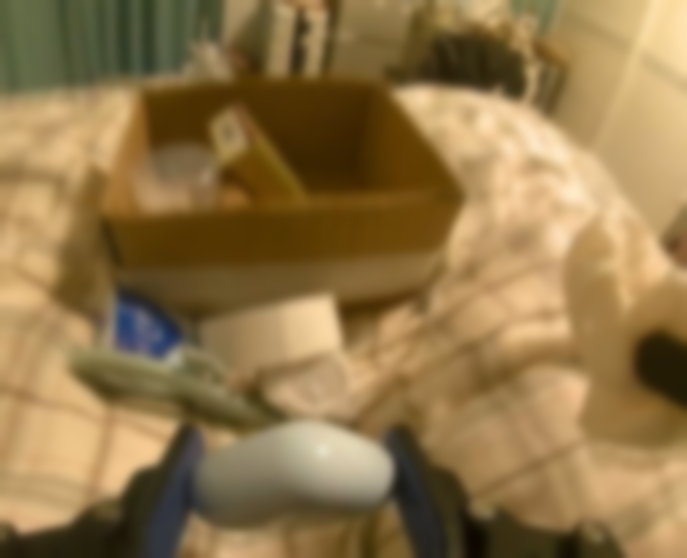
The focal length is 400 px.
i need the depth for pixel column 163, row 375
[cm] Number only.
17.5

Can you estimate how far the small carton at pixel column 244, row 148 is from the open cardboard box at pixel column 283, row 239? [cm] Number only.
7.5

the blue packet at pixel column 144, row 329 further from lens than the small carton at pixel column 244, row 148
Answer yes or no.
No

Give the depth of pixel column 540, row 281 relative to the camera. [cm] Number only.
27.2

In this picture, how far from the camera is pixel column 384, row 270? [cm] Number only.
27.1

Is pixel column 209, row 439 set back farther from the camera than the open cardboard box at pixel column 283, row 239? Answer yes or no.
No

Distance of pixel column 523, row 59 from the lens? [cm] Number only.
131.3

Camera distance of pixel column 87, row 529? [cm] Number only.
5.0

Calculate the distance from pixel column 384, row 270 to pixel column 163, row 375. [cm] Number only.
15.9

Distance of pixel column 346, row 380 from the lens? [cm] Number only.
22.3

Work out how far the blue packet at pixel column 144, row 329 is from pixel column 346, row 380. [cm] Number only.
11.8

